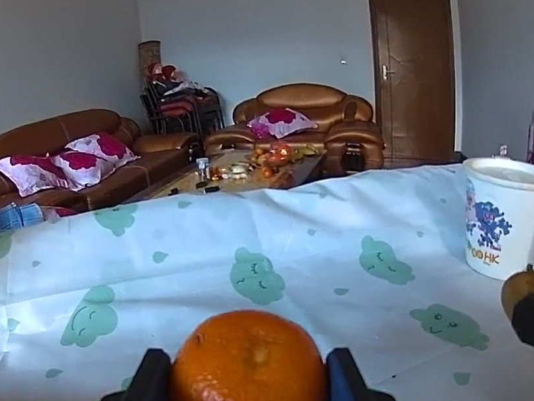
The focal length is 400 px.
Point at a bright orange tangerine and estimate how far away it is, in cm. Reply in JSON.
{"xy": [248, 384], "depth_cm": 10.0}
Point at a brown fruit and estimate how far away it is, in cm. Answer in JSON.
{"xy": [529, 286], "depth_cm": 12.0}
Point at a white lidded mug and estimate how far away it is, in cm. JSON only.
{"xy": [508, 218], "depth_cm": 28.7}
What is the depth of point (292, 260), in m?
0.366
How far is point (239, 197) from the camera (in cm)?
39.1
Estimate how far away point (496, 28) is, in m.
2.432
